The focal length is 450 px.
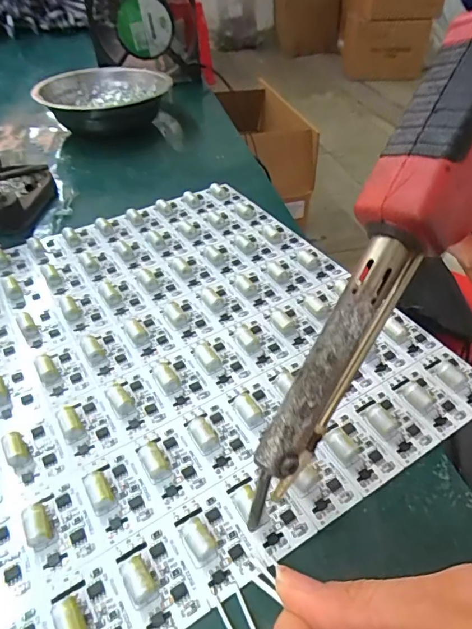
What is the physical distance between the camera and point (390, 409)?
0.200 meters

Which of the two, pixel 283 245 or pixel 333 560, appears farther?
pixel 283 245

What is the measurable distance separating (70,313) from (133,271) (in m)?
0.048

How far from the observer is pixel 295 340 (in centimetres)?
22.9

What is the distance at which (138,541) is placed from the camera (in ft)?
0.525

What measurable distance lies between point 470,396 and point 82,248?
0.783 feet

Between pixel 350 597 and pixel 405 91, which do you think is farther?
pixel 405 91

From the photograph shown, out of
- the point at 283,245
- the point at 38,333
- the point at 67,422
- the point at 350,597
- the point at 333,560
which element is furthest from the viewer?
the point at 283,245

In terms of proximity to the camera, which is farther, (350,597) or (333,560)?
(333,560)

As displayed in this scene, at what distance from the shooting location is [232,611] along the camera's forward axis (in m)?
0.145

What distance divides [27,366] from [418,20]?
246.0 centimetres

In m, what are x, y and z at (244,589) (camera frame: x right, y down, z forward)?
(0.003, 0.092, 0.149)

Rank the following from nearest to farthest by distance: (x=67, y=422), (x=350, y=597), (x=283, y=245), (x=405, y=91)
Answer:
1. (x=350, y=597)
2. (x=67, y=422)
3. (x=283, y=245)
4. (x=405, y=91)

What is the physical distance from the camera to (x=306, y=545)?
0.159 metres

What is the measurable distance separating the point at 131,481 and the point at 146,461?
0.011 m

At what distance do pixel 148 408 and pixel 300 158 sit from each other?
962 mm

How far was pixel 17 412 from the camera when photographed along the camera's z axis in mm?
198

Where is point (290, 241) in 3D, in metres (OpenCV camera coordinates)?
(0.035, -0.048, 0.292)

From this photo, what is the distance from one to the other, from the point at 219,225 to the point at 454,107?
0.183 meters

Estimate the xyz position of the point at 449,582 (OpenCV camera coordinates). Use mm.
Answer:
(56, 71, 118)

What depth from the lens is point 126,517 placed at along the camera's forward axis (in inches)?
6.52

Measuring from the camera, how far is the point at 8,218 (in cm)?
31.2

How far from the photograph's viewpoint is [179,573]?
0.152 meters
